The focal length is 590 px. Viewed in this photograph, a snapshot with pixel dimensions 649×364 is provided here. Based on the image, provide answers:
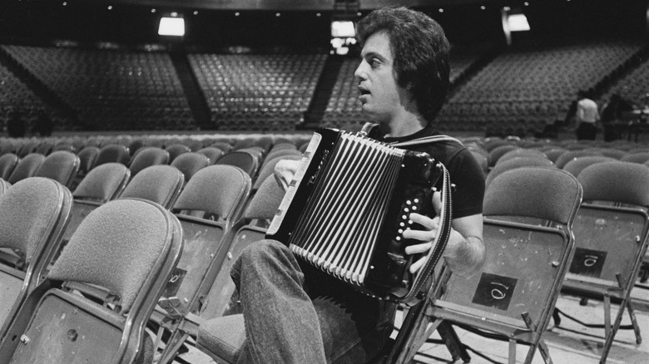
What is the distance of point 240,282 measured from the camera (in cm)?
150

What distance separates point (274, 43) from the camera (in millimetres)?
23766

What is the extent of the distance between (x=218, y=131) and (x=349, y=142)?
694 inches

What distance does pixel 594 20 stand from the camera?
19844 millimetres

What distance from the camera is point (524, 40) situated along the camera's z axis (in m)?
21.1

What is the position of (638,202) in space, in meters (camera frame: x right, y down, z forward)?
(1.58, 0.10, 2.94)

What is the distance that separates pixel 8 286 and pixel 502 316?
183cm

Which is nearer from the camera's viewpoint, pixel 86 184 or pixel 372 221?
pixel 372 221

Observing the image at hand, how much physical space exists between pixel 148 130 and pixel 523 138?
37.9 feet

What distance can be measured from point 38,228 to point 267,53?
2233 cm

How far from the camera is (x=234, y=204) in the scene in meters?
2.77

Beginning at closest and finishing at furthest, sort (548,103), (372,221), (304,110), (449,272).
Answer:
(372,221)
(449,272)
(548,103)
(304,110)

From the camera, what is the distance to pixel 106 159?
20.2 ft

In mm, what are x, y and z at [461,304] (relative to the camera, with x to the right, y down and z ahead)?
(579, 519, 2480)

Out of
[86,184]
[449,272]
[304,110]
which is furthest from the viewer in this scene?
[304,110]

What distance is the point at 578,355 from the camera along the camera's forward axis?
2750 mm

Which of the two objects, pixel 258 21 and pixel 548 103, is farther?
pixel 258 21

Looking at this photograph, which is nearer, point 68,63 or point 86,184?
point 86,184

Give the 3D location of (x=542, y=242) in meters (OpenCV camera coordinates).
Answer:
(0.91, 0.25, 2.44)

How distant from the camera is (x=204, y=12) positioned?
73.4ft

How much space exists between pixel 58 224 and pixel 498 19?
71.2 ft

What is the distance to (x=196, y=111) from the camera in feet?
68.2

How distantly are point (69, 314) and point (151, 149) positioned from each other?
384 cm
